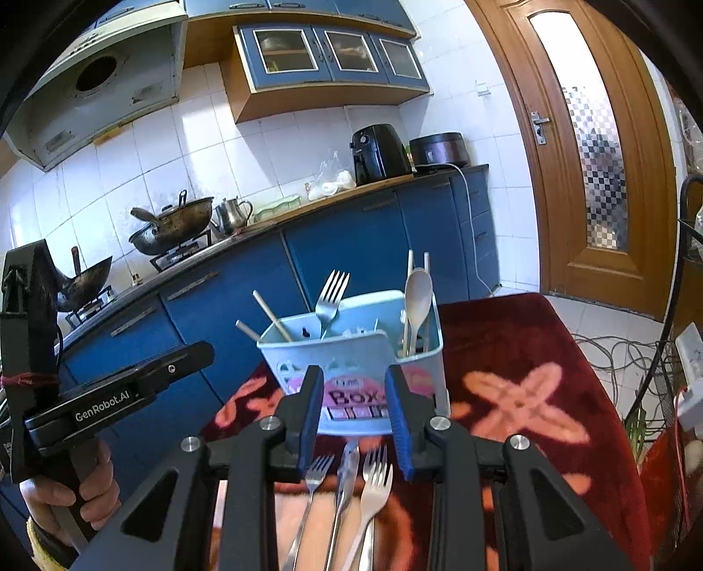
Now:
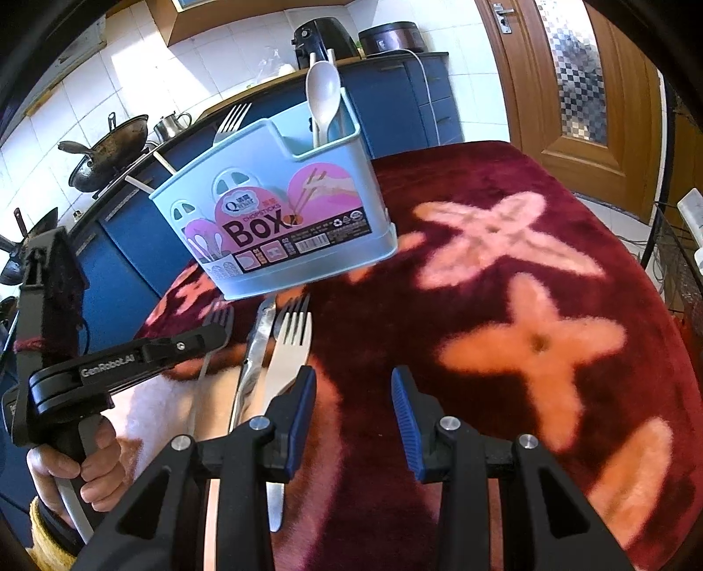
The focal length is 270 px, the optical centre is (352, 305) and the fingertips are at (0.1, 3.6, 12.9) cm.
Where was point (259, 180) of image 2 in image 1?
[367, 370]
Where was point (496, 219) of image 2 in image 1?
[523, 395]
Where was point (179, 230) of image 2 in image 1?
[281, 377]
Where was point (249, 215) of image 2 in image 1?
[352, 390]
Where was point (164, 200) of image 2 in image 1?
[274, 355]
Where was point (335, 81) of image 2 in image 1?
[428, 288]
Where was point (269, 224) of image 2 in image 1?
[365, 397]
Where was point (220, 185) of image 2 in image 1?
[332, 364]
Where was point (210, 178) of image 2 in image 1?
[325, 359]
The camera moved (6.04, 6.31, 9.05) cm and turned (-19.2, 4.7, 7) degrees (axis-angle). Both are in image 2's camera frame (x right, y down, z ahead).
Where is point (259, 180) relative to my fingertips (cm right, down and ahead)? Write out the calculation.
Same point in image 1: (367, 370)
Lens distortion: too large to triangulate
Estimated depth ~ 16.8 cm
Right of the camera ~ -6.5 cm
Down from the camera ~ -8.8 cm
Offset = (right, down, depth) - fingertips = (-6.5, -8.8, 16.8) - (0.1, 3.6, 12.9) = (-6.6, -12.4, 3.9) cm
Would the fingertips close on that exact spot? no
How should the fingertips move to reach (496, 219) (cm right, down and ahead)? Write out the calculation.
Same point in image 1: (523, 395)
Lens distortion: too large to triangulate
Estimated depth ~ 20.3 cm
Right of the camera ~ 12.6 cm
Down from the camera ~ -7.4 cm
Offset = (right, down, depth) - fingertips = (12.6, -7.4, 20.3) - (0.1, 3.6, 12.9) = (12.5, -11.0, 7.4) cm
Would the fingertips close on that exact spot? no
